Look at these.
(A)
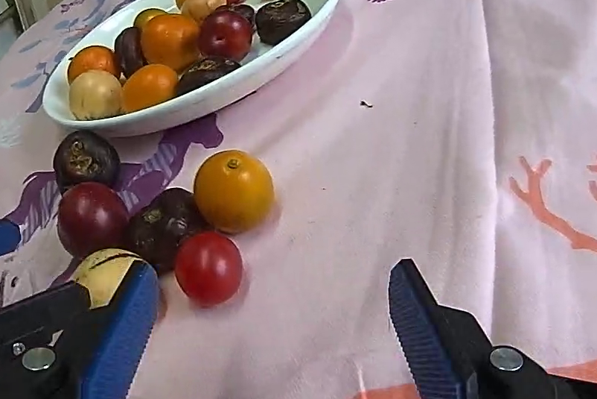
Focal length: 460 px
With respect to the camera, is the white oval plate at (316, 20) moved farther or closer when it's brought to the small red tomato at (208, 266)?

closer

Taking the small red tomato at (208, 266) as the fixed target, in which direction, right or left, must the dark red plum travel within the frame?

right

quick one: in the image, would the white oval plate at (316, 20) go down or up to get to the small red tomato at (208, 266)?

down

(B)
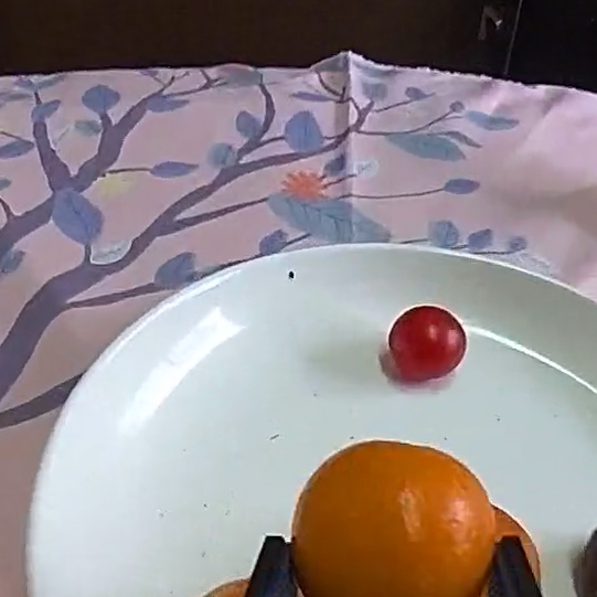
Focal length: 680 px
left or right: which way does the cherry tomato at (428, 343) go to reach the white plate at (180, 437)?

left

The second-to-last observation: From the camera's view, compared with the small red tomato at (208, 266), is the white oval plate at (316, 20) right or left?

right

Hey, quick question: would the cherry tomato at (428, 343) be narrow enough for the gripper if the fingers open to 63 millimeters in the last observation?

yes

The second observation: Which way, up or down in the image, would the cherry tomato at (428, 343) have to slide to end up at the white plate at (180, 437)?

down

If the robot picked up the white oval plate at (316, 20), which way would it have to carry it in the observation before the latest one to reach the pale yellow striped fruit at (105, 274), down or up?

down

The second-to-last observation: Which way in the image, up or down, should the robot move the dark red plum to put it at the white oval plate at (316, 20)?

up

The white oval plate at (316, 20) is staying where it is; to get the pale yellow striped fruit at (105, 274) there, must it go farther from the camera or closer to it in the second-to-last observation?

farther

